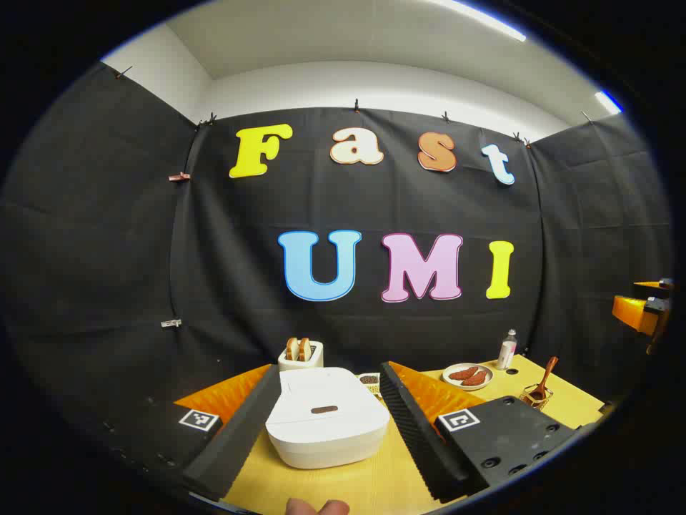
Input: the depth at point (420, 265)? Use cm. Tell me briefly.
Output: Depth: 89.4 cm.
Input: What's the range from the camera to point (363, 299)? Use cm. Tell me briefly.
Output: Roughly 89.3 cm.
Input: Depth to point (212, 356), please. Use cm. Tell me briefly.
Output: It's 84.3 cm away.
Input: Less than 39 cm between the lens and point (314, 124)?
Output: No
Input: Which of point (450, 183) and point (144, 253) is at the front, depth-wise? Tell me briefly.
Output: Looks like point (144, 253).
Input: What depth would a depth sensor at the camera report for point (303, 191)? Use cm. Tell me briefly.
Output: Approximately 91.1 cm.
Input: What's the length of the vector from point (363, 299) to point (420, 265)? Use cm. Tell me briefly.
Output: Best guess: 28.1 cm.
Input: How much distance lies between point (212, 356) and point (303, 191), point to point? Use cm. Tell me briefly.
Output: 94.8 cm
